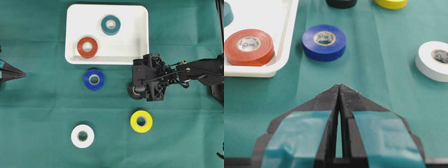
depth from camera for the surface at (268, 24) 16.3 inches
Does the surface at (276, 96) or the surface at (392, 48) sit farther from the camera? the surface at (392, 48)
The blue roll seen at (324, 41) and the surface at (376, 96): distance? 5.5 inches
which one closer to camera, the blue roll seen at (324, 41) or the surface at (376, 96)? the surface at (376, 96)
